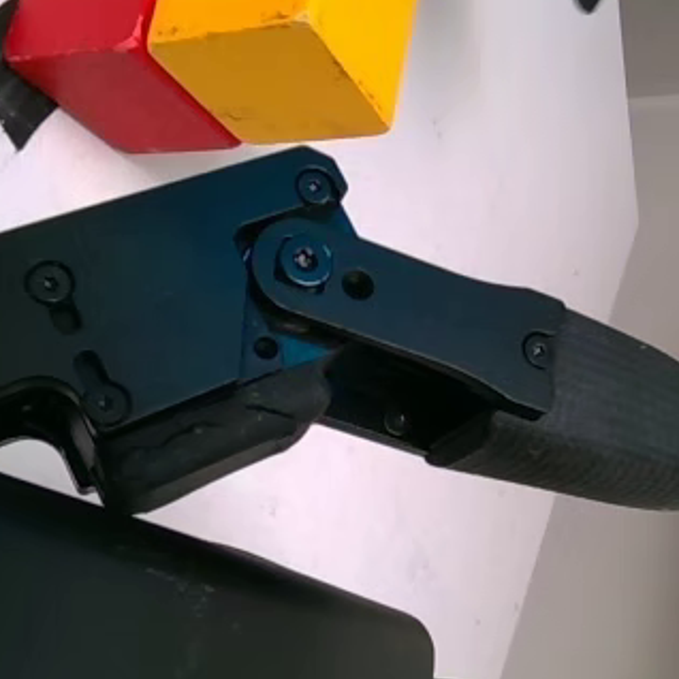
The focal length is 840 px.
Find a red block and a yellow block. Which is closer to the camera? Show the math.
Red block: at (75, 39), depth: about 20.9 cm
Yellow block: at (285, 11), depth: about 18.1 cm
Comparison: 18.1 < 20.9
Closer to the camera: yellow block
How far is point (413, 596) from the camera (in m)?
0.533
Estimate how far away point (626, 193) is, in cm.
97.5
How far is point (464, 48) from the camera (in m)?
0.506
